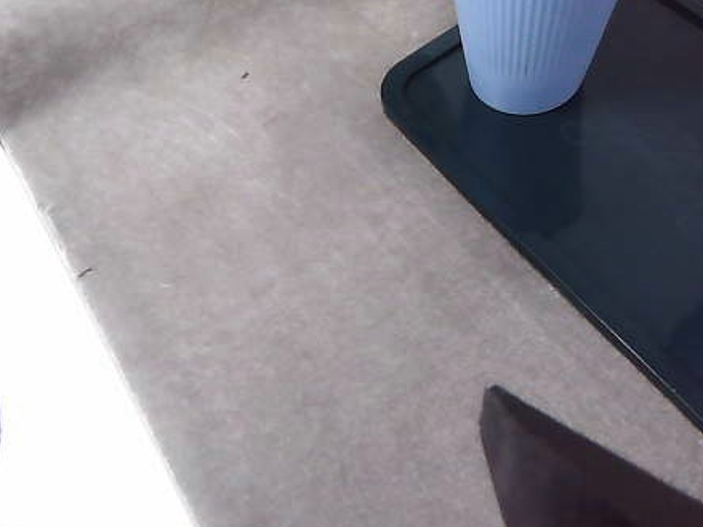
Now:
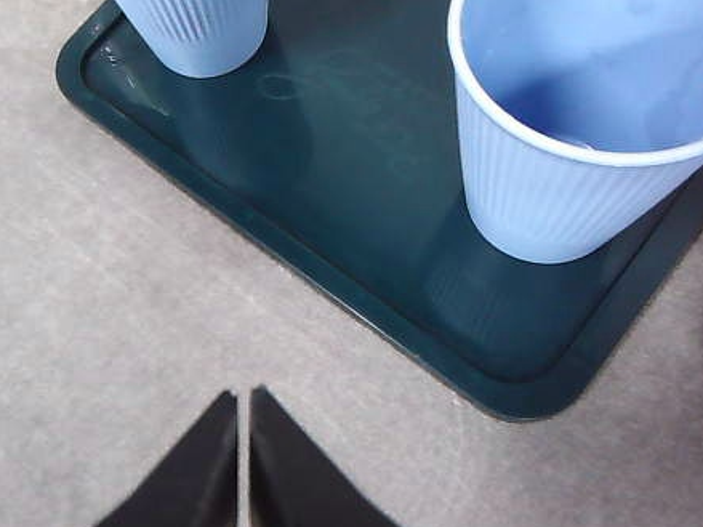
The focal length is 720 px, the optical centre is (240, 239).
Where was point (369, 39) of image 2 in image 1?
[678, 111]
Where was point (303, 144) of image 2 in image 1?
[594, 187]
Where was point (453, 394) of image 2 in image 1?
[701, 435]
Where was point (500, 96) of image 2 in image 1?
out of view
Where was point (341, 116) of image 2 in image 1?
[638, 171]
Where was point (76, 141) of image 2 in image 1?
[383, 144]
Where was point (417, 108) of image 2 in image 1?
out of view
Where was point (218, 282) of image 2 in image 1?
[488, 285]
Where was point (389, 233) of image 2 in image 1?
[666, 280]
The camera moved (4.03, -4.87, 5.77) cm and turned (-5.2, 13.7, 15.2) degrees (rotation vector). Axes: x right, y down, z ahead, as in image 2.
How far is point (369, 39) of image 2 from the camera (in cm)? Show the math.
Same point in image 1: (678, 111)
Lens distortion: small
With the camera's turn undone = (678, 111) rotated by (5.2, -13.7, -15.2) degrees = (427, -22)
Shift in y = -22 - 39 = -61 px
Pixels from centre = -22 - 239 = -261 px
Depth = (focal length × move down - pixels from centre × move ahead) / shift = (720 × (-4.87) - (-261) × 5.77) / (-61) = (-3506.4 - (-1505.97)) / (-61) = -2000.43 / (-61) = 32.8 cm
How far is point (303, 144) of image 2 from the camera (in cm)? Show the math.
Same point in image 1: (594, 187)
Lens distortion: small
With the camera's turn undone = (594, 187) rotated by (5.2, -13.7, -15.2) degrees = (373, 64)
Shift in y = 64 - 144 = -80 px
Pixels from centre = 64 - 239 = -175 px
Depth = (focal length × move down - pixels from centre × move ahead) / shift = (720 × (-4.87) - (-175) × 5.77) / (-80) = (-3506.4 - (-1009.75)) / (-80) = -2496.65 / (-80) = 31.2 cm
